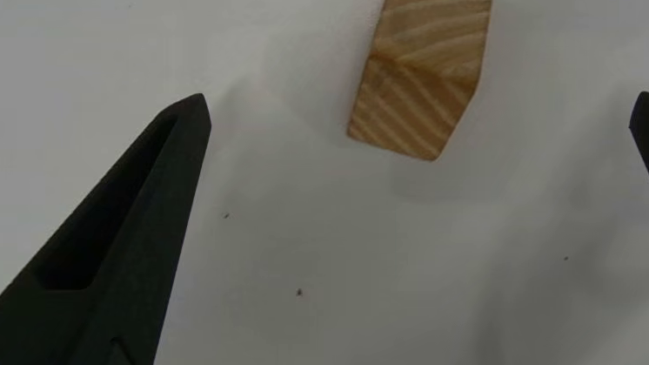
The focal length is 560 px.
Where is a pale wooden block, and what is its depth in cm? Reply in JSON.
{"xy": [419, 81], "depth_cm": 12.4}
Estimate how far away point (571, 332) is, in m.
0.160
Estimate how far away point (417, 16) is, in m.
0.128
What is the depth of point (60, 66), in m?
0.145
